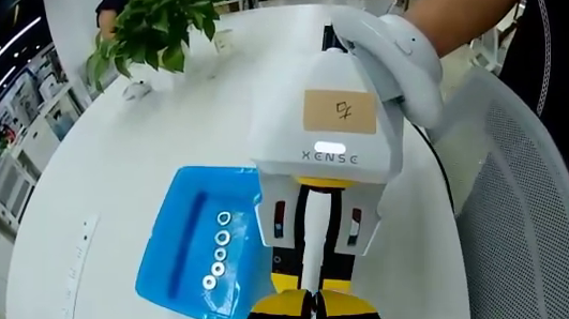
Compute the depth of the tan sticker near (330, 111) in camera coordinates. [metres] 0.075 metres.
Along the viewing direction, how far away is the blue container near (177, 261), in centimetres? 23.0 centimetres.
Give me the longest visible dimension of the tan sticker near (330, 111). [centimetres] 2.5 centimetres.
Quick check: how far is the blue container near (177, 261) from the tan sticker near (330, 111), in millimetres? 259 millimetres.
